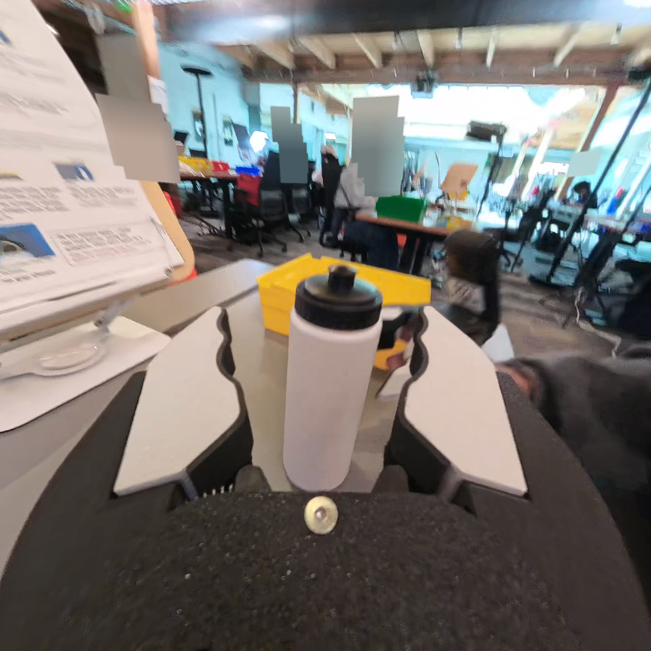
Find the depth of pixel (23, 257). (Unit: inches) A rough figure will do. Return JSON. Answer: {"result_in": 11}
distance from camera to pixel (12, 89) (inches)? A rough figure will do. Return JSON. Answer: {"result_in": 12}
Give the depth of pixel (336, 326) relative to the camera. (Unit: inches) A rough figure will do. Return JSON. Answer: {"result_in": 7}
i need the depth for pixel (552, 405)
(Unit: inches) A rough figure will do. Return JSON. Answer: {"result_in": 11}
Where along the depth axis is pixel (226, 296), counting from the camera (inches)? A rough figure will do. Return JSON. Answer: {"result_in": 25}
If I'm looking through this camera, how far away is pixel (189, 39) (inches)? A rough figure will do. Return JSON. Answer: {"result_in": 162}
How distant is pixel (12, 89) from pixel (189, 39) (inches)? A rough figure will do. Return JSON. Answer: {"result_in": 229}
